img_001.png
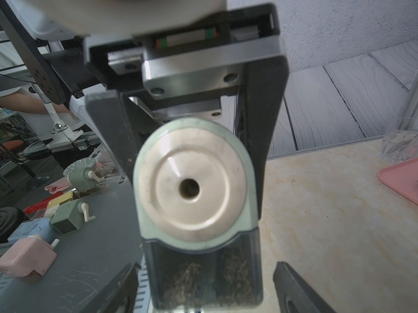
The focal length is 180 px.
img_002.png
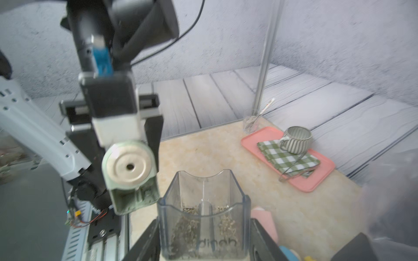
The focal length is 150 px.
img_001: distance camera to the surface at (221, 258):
3.2 inches
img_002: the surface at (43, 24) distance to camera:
15.9 inches
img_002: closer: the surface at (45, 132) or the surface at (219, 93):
the surface at (45, 132)
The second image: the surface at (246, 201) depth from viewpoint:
3.3 inches
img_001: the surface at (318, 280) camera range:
11.4 inches
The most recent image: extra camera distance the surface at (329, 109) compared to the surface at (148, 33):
15.3 inches
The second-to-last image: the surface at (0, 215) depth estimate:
30.1 inches
